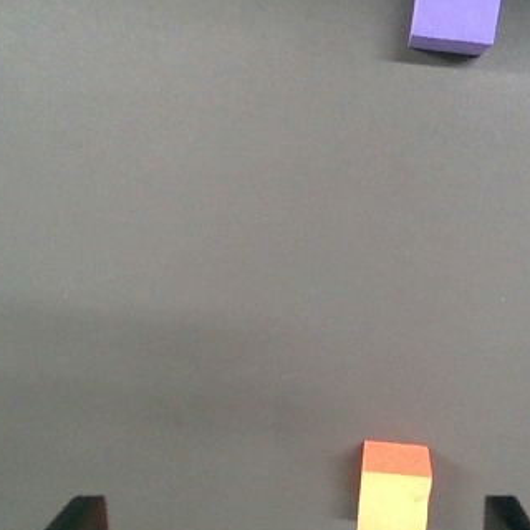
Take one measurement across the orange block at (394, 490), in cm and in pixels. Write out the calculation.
True size ≈ 5.8 cm
Endpoints: (361, 488), (429, 494)
Size in the image = √((429 - 361)² + (494 - 488)²) = 68 px
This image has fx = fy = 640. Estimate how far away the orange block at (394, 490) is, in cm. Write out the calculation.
Distance from the camera = focal length × true size / size in the image = 640 × 5.8 / 68 = 54.6 cm
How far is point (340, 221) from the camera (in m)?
0.565
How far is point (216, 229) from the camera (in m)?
0.576
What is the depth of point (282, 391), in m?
0.603
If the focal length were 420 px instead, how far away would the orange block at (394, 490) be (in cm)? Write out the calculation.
Distance from the camera = focal length × true size / size in the image = 420 × 5.8 / 68 = 35.8 cm
